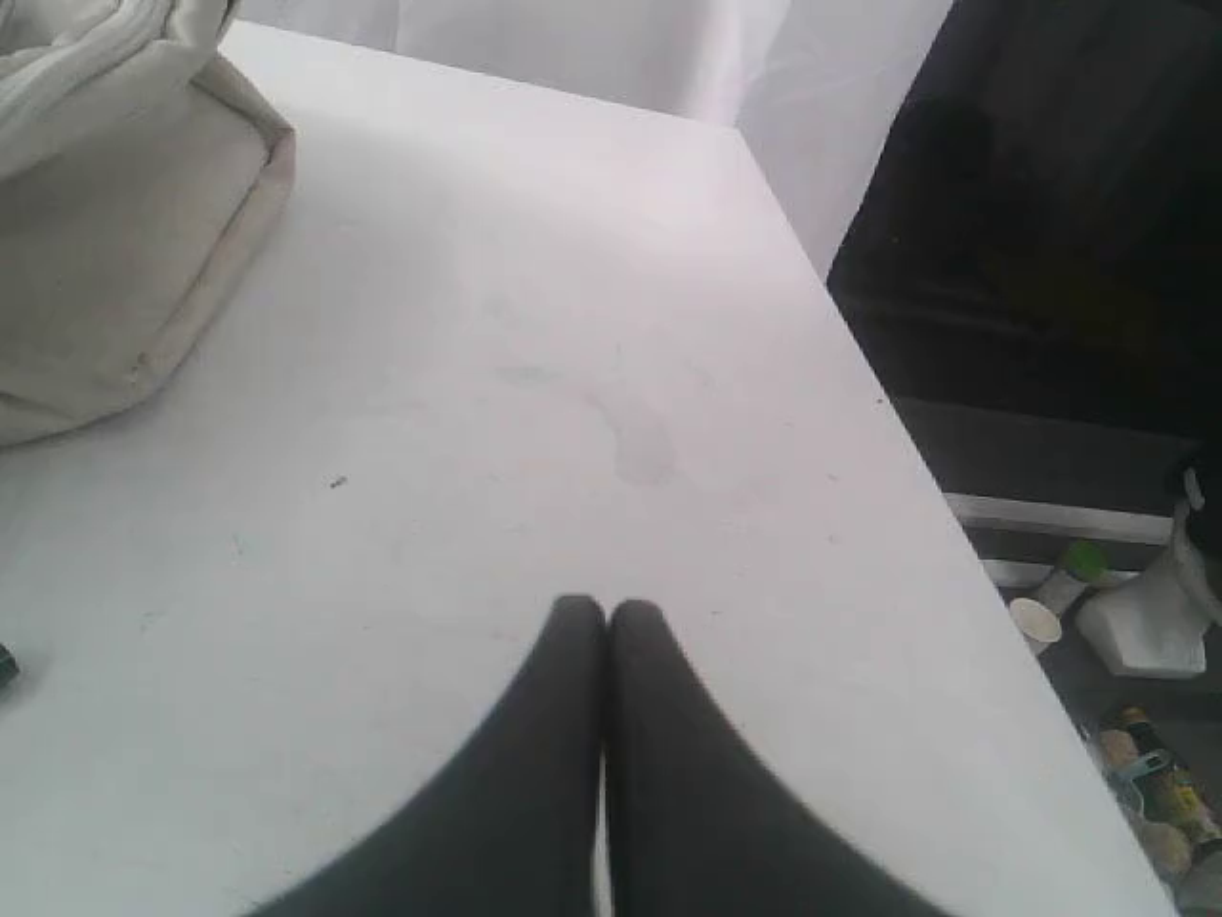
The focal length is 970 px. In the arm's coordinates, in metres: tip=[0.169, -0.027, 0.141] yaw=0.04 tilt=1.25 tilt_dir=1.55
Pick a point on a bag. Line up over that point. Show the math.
Bag: pixel (146, 161)
Spot straight below the gripper: below the picture
Gap right in the picture ≈ -0.159 m
Gap up in the picture ≈ 0.279 m
Picture right, in the arm's axes = (cos(yaw), sin(yaw)) = (cos(0.04), sin(0.04)) = (0.999, 0.040)
Picture up, in the arm's axes = (-sin(yaw), cos(yaw)) = (-0.040, 0.999)
Move = gap right * picture right + gap up * picture up = -0.159 * (0.999, 0.040) + 0.279 * (-0.040, 0.999) = (-0.170, 0.272) m
Target = tip + move = (0.169, -0.027) + (-0.170, 0.272) = (-0.001, 0.245) m
Length of the move = sqrt((-0.170)^2 + 0.272^2) = 0.321 m
Lined up before moving (within 0.02 m)? 0.321 >= 0.02, so no
